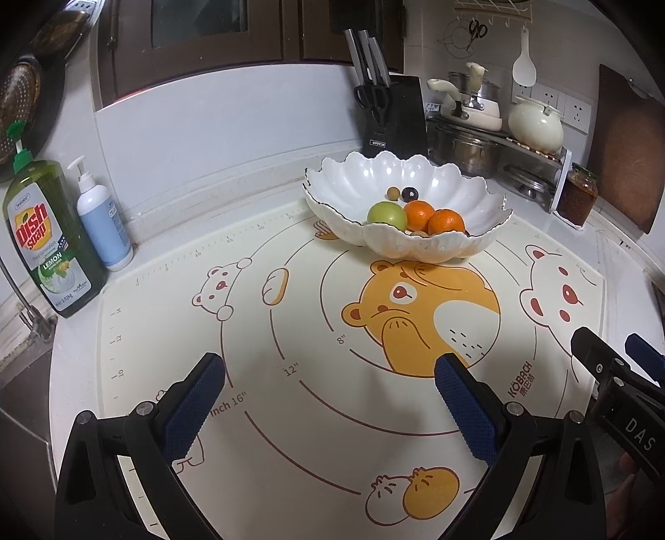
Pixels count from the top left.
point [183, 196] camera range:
0.371 metres
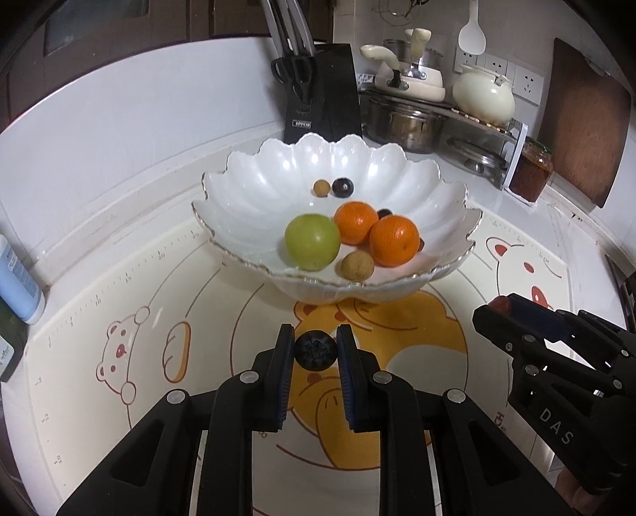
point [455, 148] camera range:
0.437 metres
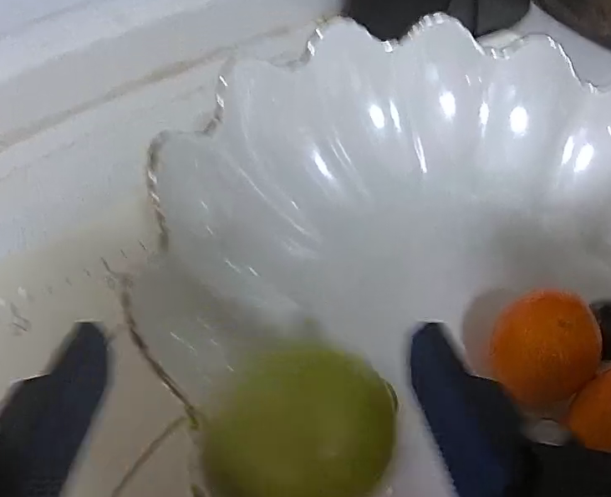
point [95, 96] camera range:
0.297 metres
